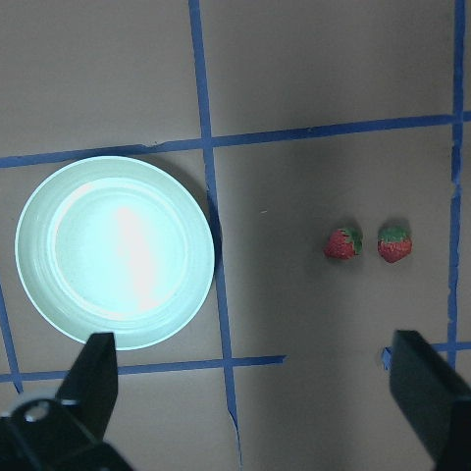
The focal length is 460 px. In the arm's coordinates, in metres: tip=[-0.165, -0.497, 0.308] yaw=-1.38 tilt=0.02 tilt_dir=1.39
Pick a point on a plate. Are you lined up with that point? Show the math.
Plate: at (115, 249)
Going straight down, the gripper lands at: (244, 212)
Offset right in the image ~ -0.130 m
Offset up in the image ~ -0.035 m
Image right, in the arm's axes = (cos(yaw), sin(yaw)) = (cos(-1.38), sin(-1.38)) = (0.190, -0.982)
Image up, in the arm's axes = (-sin(yaw), cos(yaw)) = (0.982, 0.190)
Move = offset right * image right + offset up * image up = -0.130 * (0.190, -0.982) + (-0.035) * (0.982, 0.190) = (-0.059, 0.121) m
Goal = tip + move = (-0.165, -0.497) + (-0.059, 0.121) = (-0.224, -0.376) m
Distance to move = sqrt((-0.059)**2 + 0.121**2) = 0.135 m
Lined up (within 0.02 m)? 0.135 >= 0.02, so no
